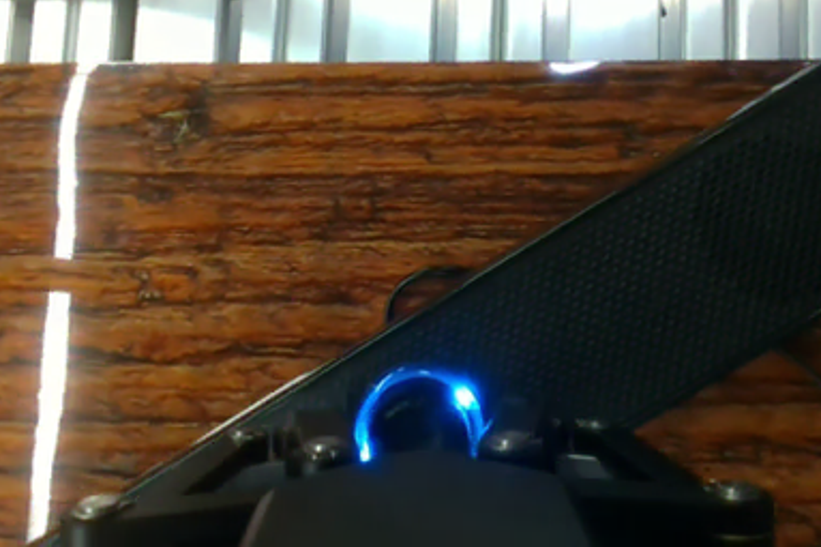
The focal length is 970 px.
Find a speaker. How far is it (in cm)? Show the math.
Position in the image: (798, 204)
Opposite edges: (544, 237), (653, 415)
Size in the image = sqrt((653 - 544)**2 + (415 - 237)**2) = 209 px
True size ~ 5.6 cm
Depth = focal length * true size / size in the image = 970 * 5.6 / 209 = 26.0 cm
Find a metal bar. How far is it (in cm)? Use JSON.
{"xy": [436, 43], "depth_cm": 34.8}
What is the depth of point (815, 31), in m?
0.33
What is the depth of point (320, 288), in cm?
33.8
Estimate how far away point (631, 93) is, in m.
0.33
